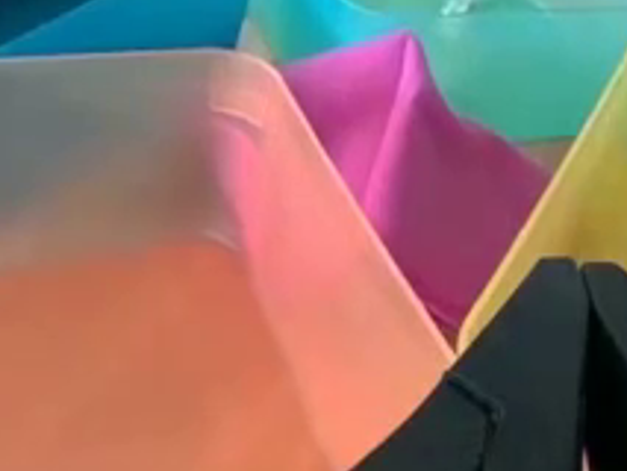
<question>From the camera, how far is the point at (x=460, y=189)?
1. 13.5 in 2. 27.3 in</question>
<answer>1.</answer>
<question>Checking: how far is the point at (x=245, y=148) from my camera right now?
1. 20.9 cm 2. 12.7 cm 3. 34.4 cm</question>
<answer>3.</answer>
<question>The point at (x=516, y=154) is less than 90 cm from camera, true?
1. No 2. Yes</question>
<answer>2.</answer>
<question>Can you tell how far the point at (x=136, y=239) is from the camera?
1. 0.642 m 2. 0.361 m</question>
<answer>2.</answer>
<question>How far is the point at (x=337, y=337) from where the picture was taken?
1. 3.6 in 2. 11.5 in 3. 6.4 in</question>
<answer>2.</answer>
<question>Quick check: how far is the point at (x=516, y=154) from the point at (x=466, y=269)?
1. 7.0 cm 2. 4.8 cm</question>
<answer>1.</answer>
